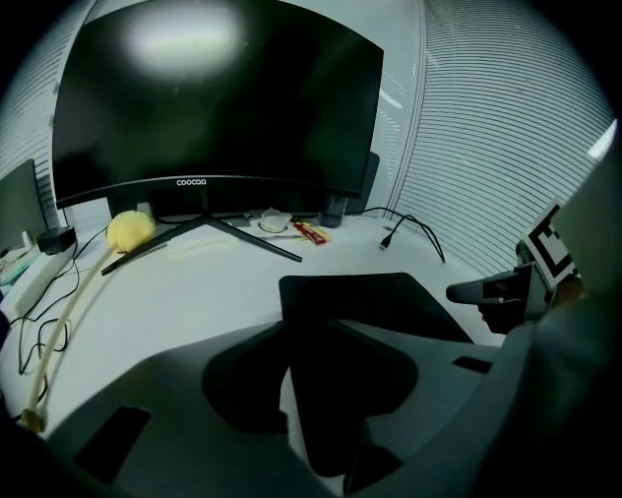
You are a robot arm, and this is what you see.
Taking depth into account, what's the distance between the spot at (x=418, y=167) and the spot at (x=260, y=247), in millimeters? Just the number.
728

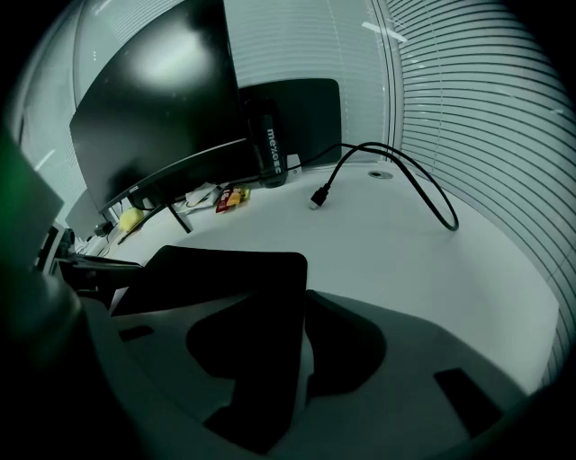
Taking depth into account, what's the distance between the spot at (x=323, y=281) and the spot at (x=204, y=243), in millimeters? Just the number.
175

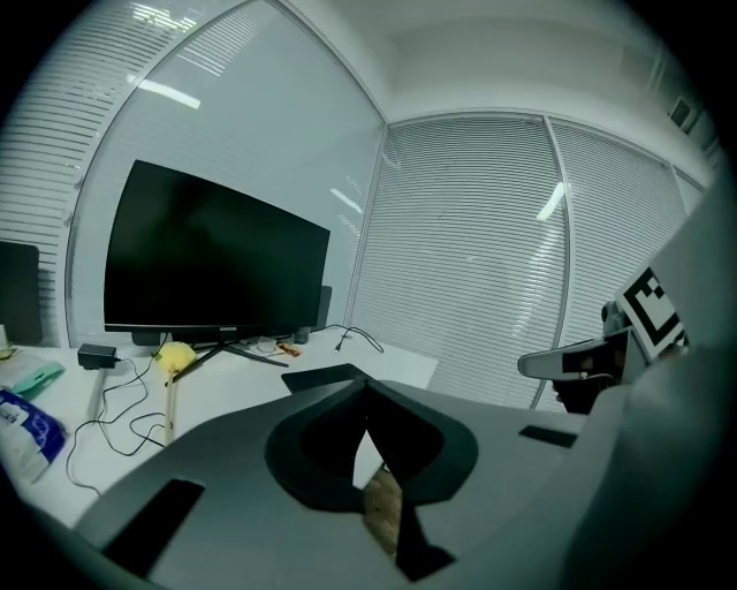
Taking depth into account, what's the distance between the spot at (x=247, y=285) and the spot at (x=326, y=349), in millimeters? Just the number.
363

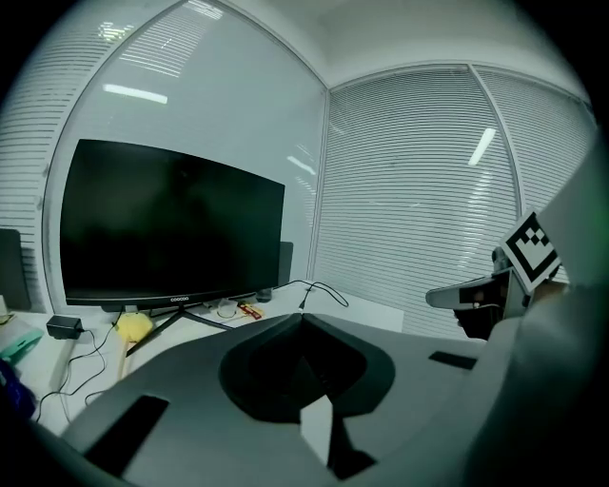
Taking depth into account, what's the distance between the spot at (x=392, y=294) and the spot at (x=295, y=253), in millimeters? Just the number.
551

